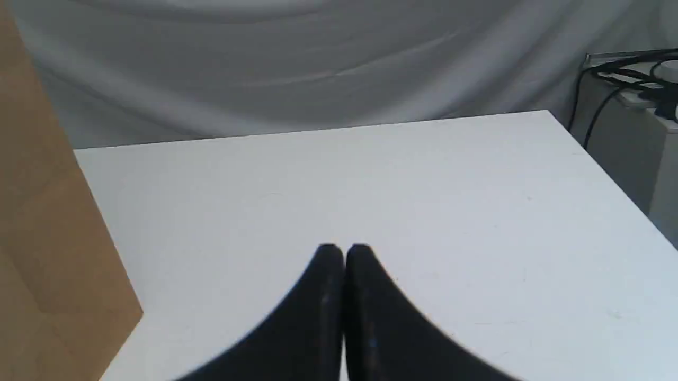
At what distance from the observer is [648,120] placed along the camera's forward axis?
943 millimetres

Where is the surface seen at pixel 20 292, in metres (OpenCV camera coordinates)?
(-0.186, 0.075, 0.279)

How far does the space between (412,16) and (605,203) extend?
2.323 ft

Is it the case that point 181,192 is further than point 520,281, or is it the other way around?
point 181,192

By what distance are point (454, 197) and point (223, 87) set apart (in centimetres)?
75.8

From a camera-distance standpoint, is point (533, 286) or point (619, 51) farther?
point (619, 51)

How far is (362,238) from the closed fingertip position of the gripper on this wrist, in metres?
0.327

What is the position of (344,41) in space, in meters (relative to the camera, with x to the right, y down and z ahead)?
(0.000, -0.268, 1.069)

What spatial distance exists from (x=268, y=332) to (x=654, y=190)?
1058mm

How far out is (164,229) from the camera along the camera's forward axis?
490 millimetres

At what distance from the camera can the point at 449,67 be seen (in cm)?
114.5

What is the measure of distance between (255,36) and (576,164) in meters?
0.734

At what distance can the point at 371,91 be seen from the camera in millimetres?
1156

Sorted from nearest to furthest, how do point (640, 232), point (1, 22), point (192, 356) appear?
point (1, 22)
point (192, 356)
point (640, 232)

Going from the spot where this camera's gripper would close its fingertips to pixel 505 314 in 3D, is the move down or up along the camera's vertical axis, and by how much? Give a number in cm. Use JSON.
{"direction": "down", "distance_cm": 8.1}

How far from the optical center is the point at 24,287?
0.282 metres

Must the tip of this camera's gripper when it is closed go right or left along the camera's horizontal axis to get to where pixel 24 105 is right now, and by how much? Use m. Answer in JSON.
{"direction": "left", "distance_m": 0.190}

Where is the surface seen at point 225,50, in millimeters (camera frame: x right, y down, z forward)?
(-258, -244, 1053)

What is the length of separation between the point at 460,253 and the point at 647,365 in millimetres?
151

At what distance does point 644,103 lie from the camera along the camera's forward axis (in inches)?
38.18

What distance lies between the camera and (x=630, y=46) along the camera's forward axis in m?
1.184

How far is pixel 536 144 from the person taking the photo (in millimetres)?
568

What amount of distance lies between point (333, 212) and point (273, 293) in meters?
0.119

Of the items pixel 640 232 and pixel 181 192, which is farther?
pixel 181 192

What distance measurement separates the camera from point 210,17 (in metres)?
1.007

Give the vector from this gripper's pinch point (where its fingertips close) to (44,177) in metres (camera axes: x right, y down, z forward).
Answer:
(-0.185, -0.020, 0.179)

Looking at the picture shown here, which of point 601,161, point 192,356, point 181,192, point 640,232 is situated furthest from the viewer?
point 601,161
